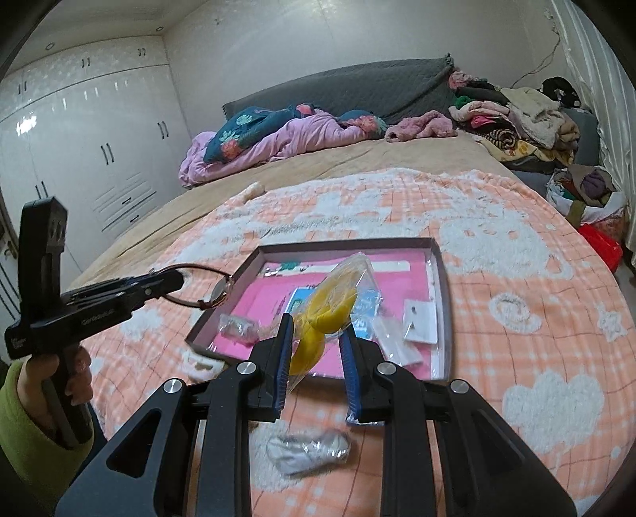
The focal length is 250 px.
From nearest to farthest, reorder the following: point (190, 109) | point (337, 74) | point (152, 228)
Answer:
1. point (152, 228)
2. point (337, 74)
3. point (190, 109)

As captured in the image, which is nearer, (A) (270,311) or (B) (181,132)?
(A) (270,311)

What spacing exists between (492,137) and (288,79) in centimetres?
182.2

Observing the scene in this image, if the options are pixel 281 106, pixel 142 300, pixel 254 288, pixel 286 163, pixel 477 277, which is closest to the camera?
pixel 142 300

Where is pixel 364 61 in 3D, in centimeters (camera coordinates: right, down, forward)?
(42.3, -173.0, 155.1)

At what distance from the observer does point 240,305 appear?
365mm

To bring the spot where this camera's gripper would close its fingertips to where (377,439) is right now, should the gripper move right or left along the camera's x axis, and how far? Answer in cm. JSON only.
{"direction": "right", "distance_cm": 5.4}

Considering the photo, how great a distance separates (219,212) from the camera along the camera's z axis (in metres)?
0.792

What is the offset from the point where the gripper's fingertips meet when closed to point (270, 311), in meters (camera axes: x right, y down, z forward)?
(-0.065, 0.034, 0.208)

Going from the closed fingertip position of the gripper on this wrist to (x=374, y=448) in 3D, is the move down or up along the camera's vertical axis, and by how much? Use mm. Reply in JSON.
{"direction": "down", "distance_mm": 129}

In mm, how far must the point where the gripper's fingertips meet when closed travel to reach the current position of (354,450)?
142

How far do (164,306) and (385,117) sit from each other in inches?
75.94

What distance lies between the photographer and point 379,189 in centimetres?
62.8

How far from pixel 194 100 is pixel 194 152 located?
130.9 cm

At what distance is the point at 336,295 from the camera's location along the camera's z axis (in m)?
0.125

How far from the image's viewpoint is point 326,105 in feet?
5.699

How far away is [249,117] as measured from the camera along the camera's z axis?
4.687 ft

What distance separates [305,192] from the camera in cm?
74.6

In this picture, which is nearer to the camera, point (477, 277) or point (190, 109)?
point (477, 277)

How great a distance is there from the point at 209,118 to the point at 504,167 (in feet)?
9.251

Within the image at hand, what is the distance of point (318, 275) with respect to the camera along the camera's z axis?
1.240 feet

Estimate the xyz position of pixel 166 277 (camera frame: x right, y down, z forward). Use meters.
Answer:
(-0.128, 0.013, 0.181)

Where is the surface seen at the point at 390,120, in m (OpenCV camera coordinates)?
(0.590, -1.113, 1.634)

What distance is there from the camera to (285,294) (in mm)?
359

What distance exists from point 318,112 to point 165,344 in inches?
74.01

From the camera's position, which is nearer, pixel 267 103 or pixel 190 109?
pixel 267 103

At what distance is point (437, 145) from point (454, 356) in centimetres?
109.6
